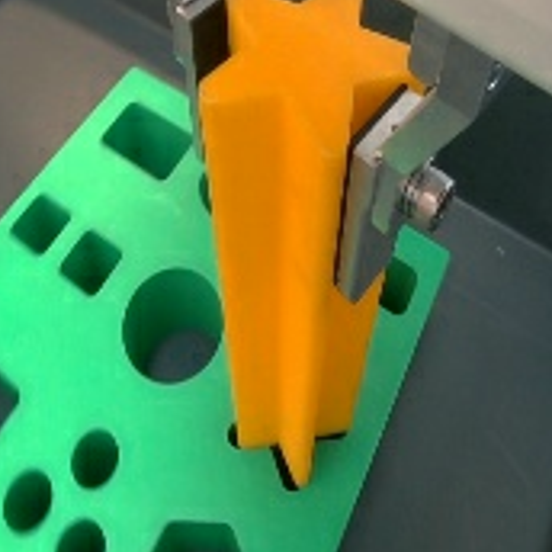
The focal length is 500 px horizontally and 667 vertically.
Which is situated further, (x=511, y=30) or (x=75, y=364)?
(x=75, y=364)

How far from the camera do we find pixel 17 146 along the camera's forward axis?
0.38 meters

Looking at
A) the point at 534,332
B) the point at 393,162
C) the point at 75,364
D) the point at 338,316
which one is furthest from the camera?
the point at 534,332

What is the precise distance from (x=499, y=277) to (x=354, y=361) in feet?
0.65

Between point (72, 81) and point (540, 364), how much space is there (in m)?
0.38

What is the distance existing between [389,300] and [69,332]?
184 millimetres

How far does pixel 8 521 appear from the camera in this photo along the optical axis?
218 millimetres

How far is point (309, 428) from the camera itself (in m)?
0.19

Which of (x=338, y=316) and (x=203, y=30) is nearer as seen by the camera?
(x=203, y=30)

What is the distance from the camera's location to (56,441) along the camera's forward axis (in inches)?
9.13

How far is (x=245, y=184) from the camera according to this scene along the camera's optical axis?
12.6 cm

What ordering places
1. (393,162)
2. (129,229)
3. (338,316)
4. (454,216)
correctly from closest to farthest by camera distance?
(393,162)
(338,316)
(129,229)
(454,216)

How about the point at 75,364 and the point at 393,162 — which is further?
the point at 75,364

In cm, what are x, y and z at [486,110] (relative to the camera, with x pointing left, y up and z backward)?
(-13.5, 8.0, -32.7)

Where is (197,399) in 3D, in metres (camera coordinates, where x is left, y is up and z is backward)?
(0.039, -0.046, -0.244)

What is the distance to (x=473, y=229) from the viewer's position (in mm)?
358

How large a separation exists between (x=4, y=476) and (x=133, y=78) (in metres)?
0.21

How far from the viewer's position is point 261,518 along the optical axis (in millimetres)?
220

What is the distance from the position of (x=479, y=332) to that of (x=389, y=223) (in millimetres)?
241

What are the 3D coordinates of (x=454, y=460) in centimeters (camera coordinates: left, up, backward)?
(-10.2, -7.9, -28.6)

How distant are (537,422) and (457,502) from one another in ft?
0.22

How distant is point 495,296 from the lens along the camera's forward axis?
1.099 ft

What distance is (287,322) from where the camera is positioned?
0.16 meters
